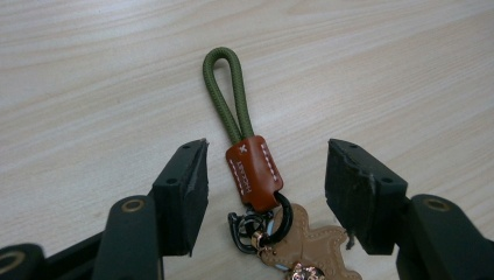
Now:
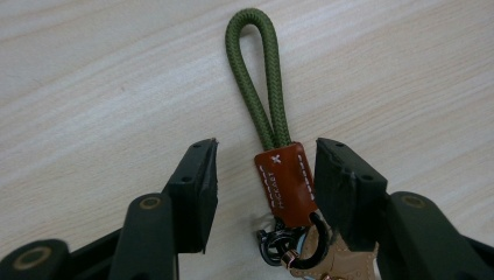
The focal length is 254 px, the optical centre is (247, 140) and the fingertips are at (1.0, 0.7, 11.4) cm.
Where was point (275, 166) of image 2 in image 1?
[242, 155]
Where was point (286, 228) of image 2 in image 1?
[254, 211]
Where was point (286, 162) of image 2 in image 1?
[251, 150]
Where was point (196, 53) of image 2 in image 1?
[178, 78]
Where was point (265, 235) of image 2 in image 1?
[235, 216]
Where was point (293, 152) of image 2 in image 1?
[256, 141]
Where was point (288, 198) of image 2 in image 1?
[254, 182]
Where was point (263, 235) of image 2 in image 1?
[234, 216]
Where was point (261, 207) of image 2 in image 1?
[233, 199]
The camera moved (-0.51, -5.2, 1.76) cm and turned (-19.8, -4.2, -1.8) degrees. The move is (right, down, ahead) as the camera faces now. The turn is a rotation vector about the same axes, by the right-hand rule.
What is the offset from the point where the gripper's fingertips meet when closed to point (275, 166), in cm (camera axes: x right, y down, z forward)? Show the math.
Same point in image 1: (242, 155)
Lens distortion: small
Corrected for the turn = (242, 155) rotated by (19.8, 4.2, 1.8) degrees = (262, 65)
Shift in y = 65 − 166 = -101 px
Pixels from centre = 65 − 140 = -75 px
Depth = (focal length × move down − pixels from centre × move ahead) ÷ shift = (254 × (-5.2) − (-75) × 1.76) ÷ (-101) = (-1320.8 − (-132)) ÷ (-101) = -1188.8 ÷ (-101) = 11.8 cm
Right of the camera = (x − centre x) × depth ÷ focal length = (275 − 247) × 11.8 ÷ 254 = 1.3 cm
Down from the camera = (y − centre y) × depth ÷ focal length = (166 − 140) × 11.8 ÷ 254 = 1.2 cm
Offset = (right, down, depth) − fingertips = (1.3, 1.2, 11.8) − (1.0, 0.7, 11.4) = (0.3, 0.5, 0.4) cm
Would the fingertips close on that exact spot? yes
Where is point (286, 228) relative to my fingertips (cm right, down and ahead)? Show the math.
Same point in image 1: (254, 211)
Lens distortion: small
Corrected for the turn = (254, 211) rotated by (19.8, 4.2, 1.8) degrees = (272, 122)
Shift in y = 122 − 228 = -106 px
Pixels from centre = 122 − 140 = -18 px
Depth = (focal length × move down − pixels from centre × move ahead) ÷ shift = (254 × (-5.2) − (-18) × 1.76) ÷ (-106) = (-1320.8 − (-31.68)) ÷ (-106) = -1289.12 ÷ (-106) = 12.2 cm
Right of the camera = (x − centre x) × depth ÷ focal length = (286 − 247) × 12.2 ÷ 254 = 1.9 cm
Down from the camera = (y − centre y) × depth ÷ focal length = (228 − 140) × 12.2 ÷ 254 = 4.2 cm
Offset = (right, down, depth) − fingertips = (1.9, 4.2, 12.2) − (1.0, 0.7, 11.4) = (0.9, 3.5, 0.8) cm
Would the fingertips close on that exact spot? no
